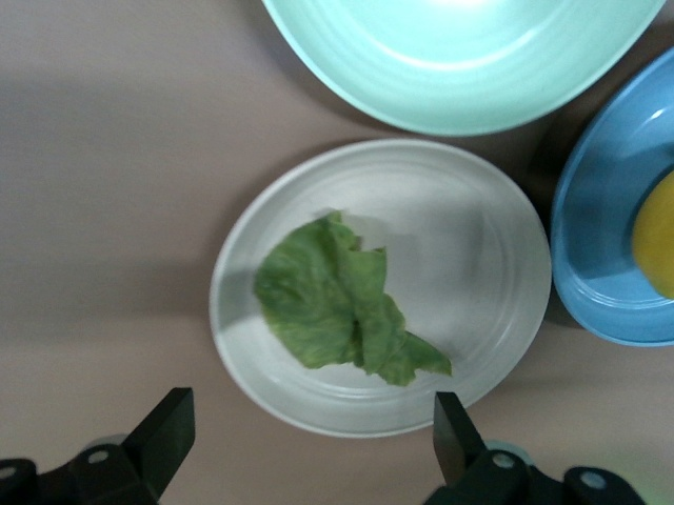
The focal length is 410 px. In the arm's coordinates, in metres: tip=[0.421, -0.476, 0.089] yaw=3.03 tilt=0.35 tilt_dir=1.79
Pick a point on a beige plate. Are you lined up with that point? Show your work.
Beige plate: pixel (474, 253)
Spot straight below the gripper: (305, 308)
Offset right in the picture ≈ 0.105 m
Offset up in the picture ≈ 0.023 m
Picture right, in the arm's axes = (cos(yaw), sin(yaw)) = (cos(3.03), sin(3.03)) = (-0.994, 0.111)
Picture up, in the arm's axes = (-sin(yaw), cos(yaw)) = (-0.111, -0.994)
Move = offset right × picture right + offset up × picture up = 0.105 × (-0.994, 0.111) + 0.023 × (-0.111, -0.994) = (-0.107, -0.011) m
Goal = tip + move = (0.421, -0.476) + (-0.107, -0.011) = (0.314, -0.487) m
Distance to move = √((-0.107)² + (-0.011)²) = 0.108 m
Lined up (within 0.02 m)? 0.108 ≥ 0.02, so no
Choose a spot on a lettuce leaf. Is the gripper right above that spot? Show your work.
Lettuce leaf: pixel (337, 306)
Spot straight below the gripper: (305, 308)
Offset right in the picture ≈ 0.019 m
Offset up in the picture ≈ 0.002 m
Picture right, in the arm's axes = (cos(yaw), sin(yaw)) = (cos(3.03), sin(3.03)) = (-0.994, 0.111)
Picture up, in the arm's axes = (-sin(yaw), cos(yaw)) = (-0.111, -0.994)
Move = offset right × picture right + offset up × picture up = 0.019 × (-0.994, 0.111) + 0.002 × (-0.111, -0.994) = (-0.019, 0.000) m
Goal = tip + move = (0.421, -0.476) + (-0.019, 0.000) = (0.402, -0.476) m
Distance to move = √((-0.019)² + 0.000²) = 0.019 m
Lined up (within 0.02 m)? 0.019 < 0.02, so yes
